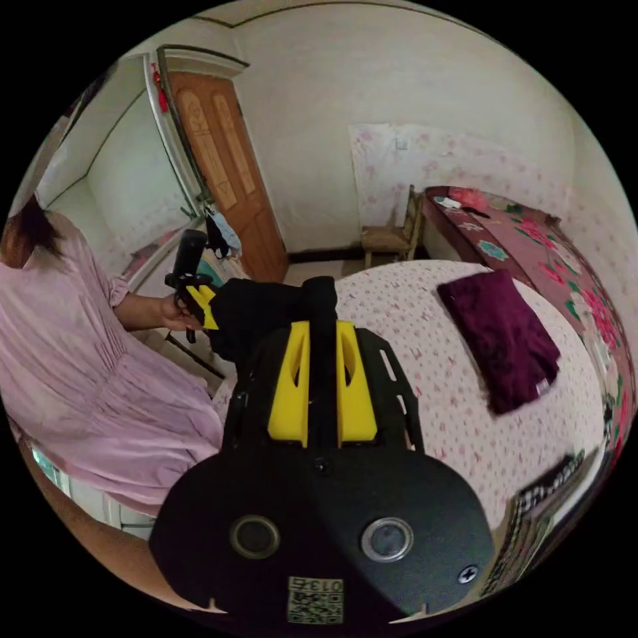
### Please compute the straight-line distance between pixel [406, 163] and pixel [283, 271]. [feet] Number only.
6.2

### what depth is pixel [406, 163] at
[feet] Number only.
4.2

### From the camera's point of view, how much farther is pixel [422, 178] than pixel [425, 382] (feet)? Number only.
3.1

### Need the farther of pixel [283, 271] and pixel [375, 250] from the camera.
pixel [283, 271]

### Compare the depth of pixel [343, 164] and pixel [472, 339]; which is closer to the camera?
pixel [472, 339]

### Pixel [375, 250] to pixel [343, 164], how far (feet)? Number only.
3.1

